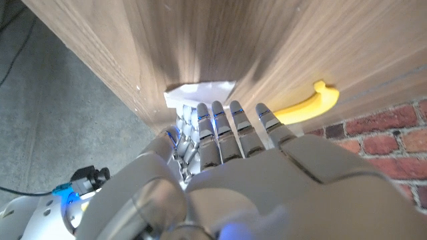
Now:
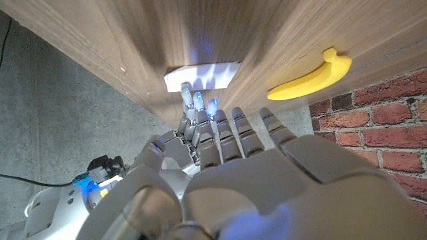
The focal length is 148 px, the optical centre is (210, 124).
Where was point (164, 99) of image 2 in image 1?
[168, 118]
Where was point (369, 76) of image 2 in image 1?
[357, 108]
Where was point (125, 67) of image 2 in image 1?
[141, 85]
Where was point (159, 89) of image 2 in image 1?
[165, 108]
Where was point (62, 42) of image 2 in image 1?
[94, 61]
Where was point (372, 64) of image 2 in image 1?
[358, 97]
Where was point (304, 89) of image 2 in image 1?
[299, 116]
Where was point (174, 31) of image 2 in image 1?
[189, 59]
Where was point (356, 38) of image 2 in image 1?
[341, 74]
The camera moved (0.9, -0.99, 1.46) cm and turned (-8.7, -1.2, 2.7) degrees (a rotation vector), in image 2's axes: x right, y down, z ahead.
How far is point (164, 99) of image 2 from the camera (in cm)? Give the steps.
Match in image 1: (168, 118)
Lens distortion: small
Without the rotation = (168, 118) rotated by (8.7, 1.2, -2.7) degrees = (170, 97)
Shift in x = 170 − 164 = 6 px, too small to triangulate
Estimated depth ≈ 30.8 cm
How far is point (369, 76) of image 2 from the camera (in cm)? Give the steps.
Match in image 1: (357, 108)
Lens distortion: small
Without the rotation = (357, 108) rotated by (8.7, 1.2, -2.7) degrees = (367, 77)
Shift in x = 367 − 369 = -2 px, too small to triangulate
Estimated depth ≈ 38.7 cm
